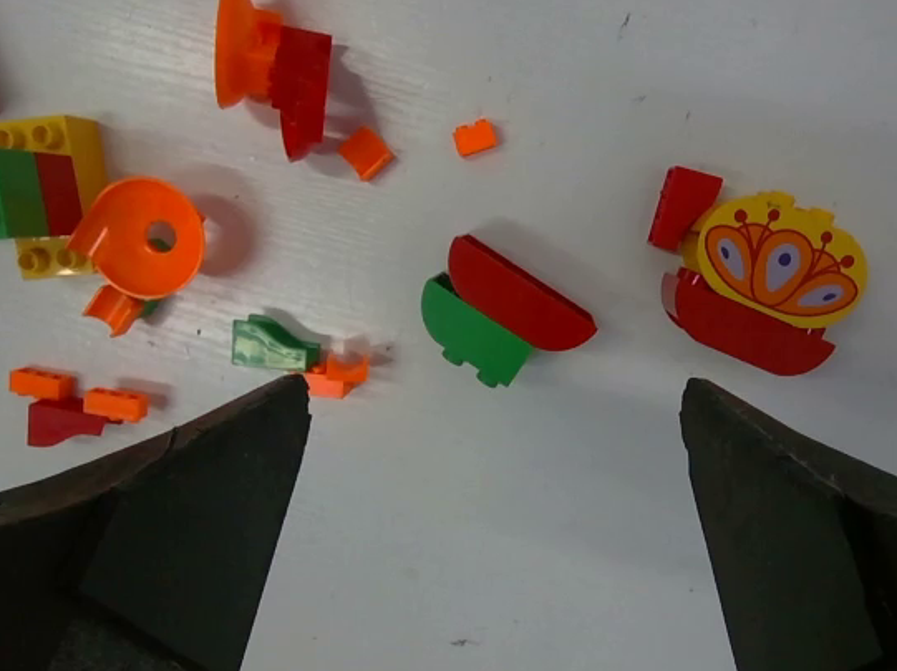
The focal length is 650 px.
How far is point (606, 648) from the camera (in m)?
0.298
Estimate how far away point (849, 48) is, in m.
0.252
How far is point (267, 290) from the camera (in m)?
0.279
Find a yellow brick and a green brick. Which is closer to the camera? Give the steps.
Yellow brick: pixel (73, 136), depth ≈ 25.7 cm
Green brick: pixel (7, 194), depth ≈ 22.4 cm
Depths: 22.4 < 25.7
Closer to the camera: green brick
